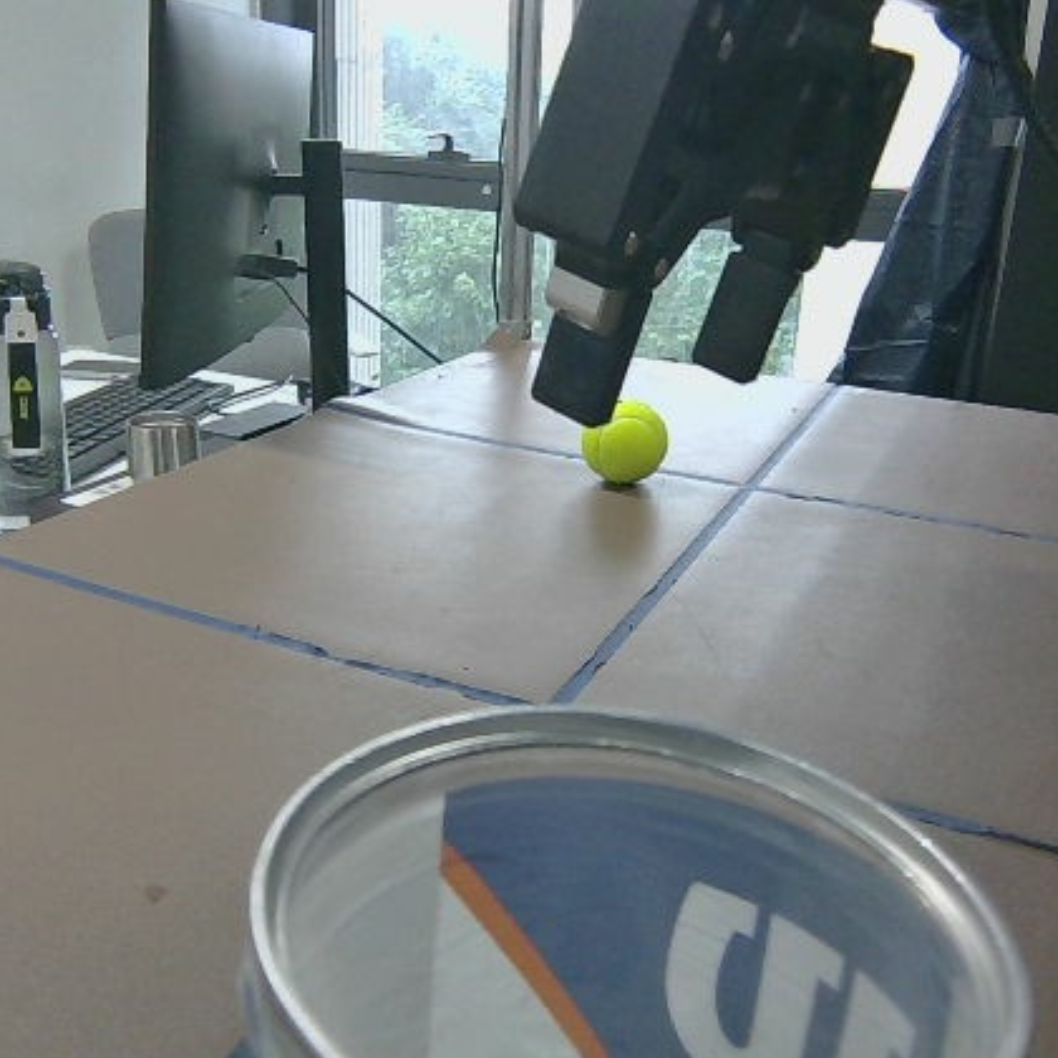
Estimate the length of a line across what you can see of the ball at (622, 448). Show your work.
Physical span ≈ 6.3 cm
Edges: (594, 472), (658, 418)
Apparent span = √((658 - 594)² + (472 - 418)²) = 84 px
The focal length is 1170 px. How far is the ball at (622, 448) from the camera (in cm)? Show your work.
Distance from the camera = focal length · physical span / apparent span = 1170 · 6.3 / 84 = 87.8 cm
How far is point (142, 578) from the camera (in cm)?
70.8
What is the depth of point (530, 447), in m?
1.010
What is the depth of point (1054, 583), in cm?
76.2
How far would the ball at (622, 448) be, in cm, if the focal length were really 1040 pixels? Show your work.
Distance from the camera = focal length · physical span / apparent span = 1040 · 6.3 / 84 = 78.0 cm
